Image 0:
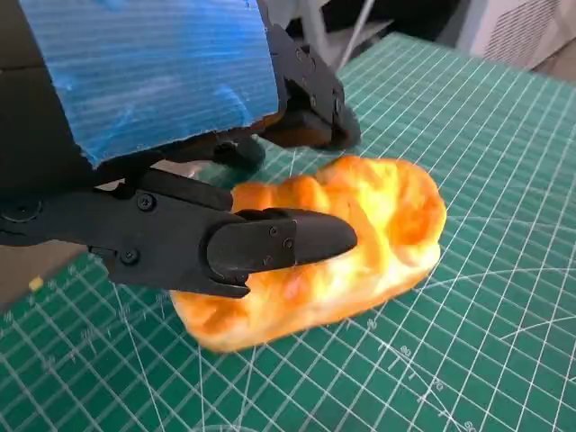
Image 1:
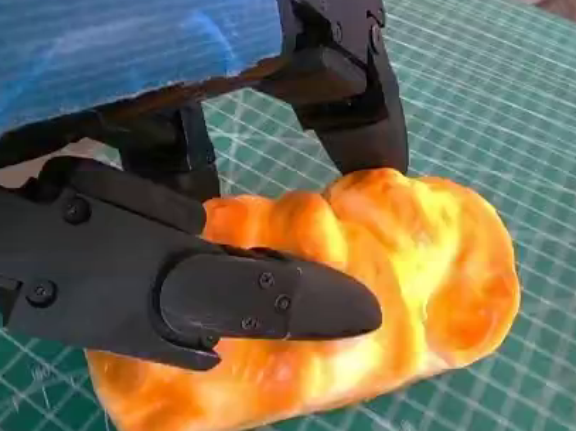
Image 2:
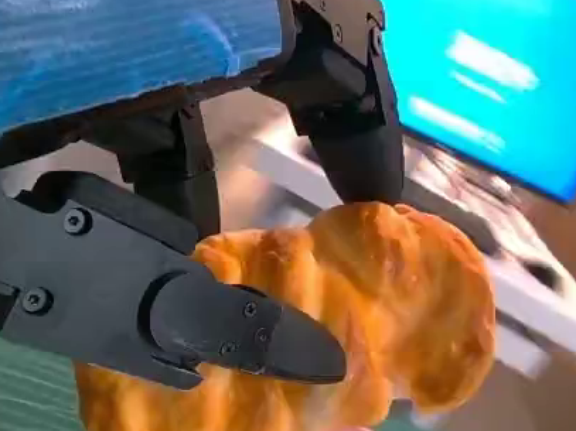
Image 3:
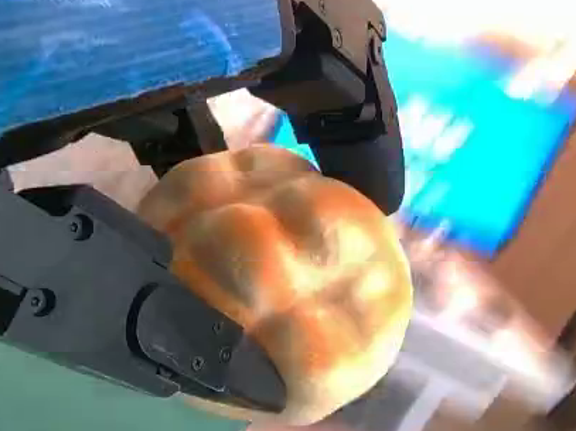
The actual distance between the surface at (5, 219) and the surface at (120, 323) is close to 2.4cm.
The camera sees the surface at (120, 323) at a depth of 8.6cm.
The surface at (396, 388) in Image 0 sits 12.1cm from the camera.
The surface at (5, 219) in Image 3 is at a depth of 7.1cm.
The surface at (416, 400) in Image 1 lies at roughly 15.9cm from the camera.
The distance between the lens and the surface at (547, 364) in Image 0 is 12.3cm.
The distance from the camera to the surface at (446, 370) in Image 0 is 12.3cm.
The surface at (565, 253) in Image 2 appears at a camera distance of 297.9cm.
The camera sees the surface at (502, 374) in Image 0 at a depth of 12.1cm.
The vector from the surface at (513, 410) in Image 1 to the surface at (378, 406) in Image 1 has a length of 3.9cm.
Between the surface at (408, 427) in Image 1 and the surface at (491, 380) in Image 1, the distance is 3.1cm.
